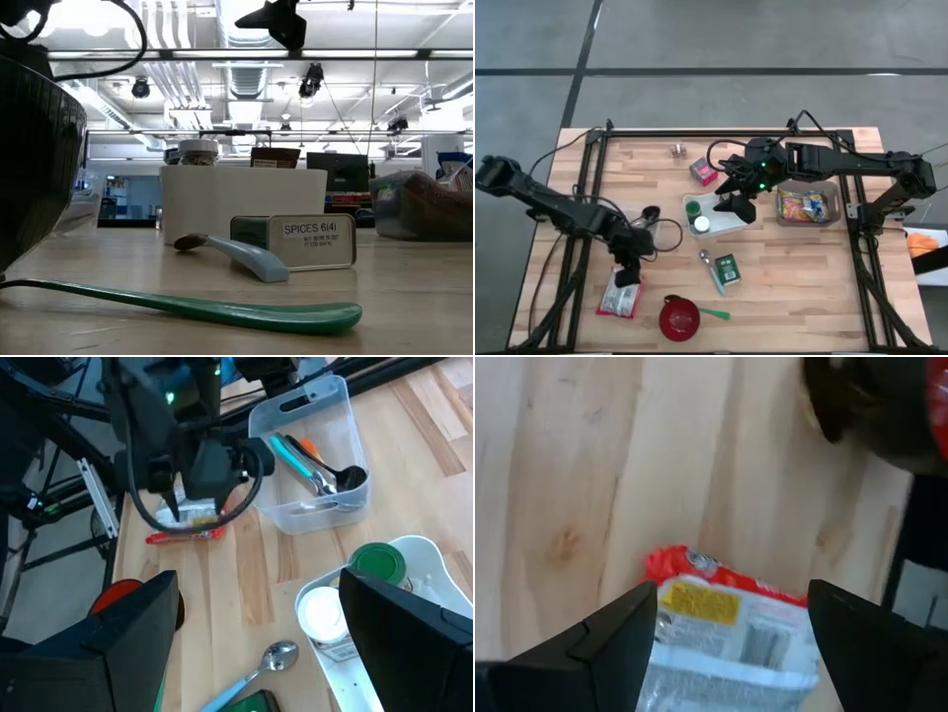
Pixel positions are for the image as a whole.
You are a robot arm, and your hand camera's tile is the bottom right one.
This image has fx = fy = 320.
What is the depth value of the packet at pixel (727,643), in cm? 14.1 centimetres
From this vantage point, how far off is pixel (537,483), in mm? 121 millimetres
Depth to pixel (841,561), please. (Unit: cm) 23.0 centimetres
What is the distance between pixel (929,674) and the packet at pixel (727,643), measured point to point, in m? 0.092 metres
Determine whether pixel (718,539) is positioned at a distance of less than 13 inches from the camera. Yes
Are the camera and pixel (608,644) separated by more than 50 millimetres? Yes
